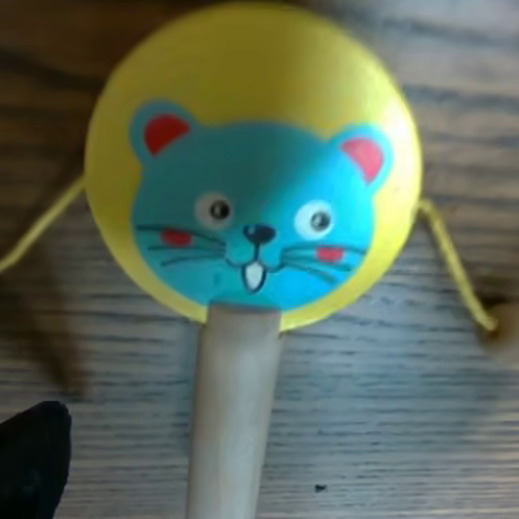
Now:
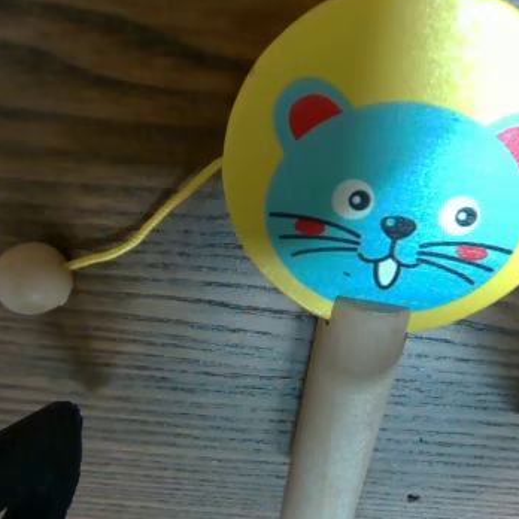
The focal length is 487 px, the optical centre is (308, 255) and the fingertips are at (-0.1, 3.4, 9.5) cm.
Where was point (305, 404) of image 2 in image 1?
[196, 406]
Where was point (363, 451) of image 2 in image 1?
[252, 447]
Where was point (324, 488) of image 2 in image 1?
[219, 486]
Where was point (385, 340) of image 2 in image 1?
[260, 340]
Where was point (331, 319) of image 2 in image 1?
[207, 323]
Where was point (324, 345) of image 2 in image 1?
[205, 348]
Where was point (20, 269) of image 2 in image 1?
out of view
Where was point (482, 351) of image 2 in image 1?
[364, 343]
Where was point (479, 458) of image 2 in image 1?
[376, 445]
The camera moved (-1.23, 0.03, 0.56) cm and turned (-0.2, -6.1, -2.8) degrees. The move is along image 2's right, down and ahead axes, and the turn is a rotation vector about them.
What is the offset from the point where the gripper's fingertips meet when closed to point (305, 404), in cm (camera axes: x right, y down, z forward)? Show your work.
Same point in image 1: (196, 406)
Lens distortion: small
Without the rotation = (196, 406) rotated by (0.2, 6.1, 2.8) degrees = (243, 397)
Parallax in x = 243 - 305 = -62 px
Pixels from centre = 243 - 308 = -65 px
Depth = (focal length × move right - pixels from centre × move ahead) / parallax = (487 × (-1.23) - (-65) × 0.56) / (-62) = (-599.01 - (-36.4)) / (-62) = -562.61 / (-62) = 9.1 cm
Right of the camera = (x - centre x) × depth / focal length = (305 - 308) × 9.1 / 487 = -0.1 cm
Down from the camera = (y - centre y) × depth / focal length = (404 - 255) × 9.1 / 487 = 2.8 cm
Offset = (right, down, depth) - fingertips = (-0.1, 2.8, 9.1) - (-0.1, 3.4, 9.5) = (0.0, -0.6, -0.4) cm
Between the fingers? yes
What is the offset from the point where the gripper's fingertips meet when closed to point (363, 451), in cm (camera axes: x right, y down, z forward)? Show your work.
Same point in image 1: (252, 447)
Lens distortion: small
Without the rotation = (252, 447) rotated by (0.2, 6.1, 2.8) degrees = (295, 442)
Parallax in x = 295 - 363 = -68 px
Pixels from centre = 295 - 308 = -13 px
Depth = (focal length × move right - pixels from centre × move ahead) / parallax = (487 × (-1.23) - (-13) × 0.56) / (-68) = (-599.01 - (-7.28)) / (-68) = -591.73 / (-68) = 8.7 cm
Right of the camera = (x - centre x) × depth / focal length = (363 - 308) × 8.7 / 487 = 1.0 cm
Down from the camera = (y - centre y) × depth / focal length = (451 - 255) × 8.7 / 487 = 3.5 cm
Offset = (right, down, depth) - fingertips = (1.0, 3.5, 8.7) - (-0.1, 3.4, 9.5) = (1.1, 0.1, -0.8) cm
Between the fingers? yes
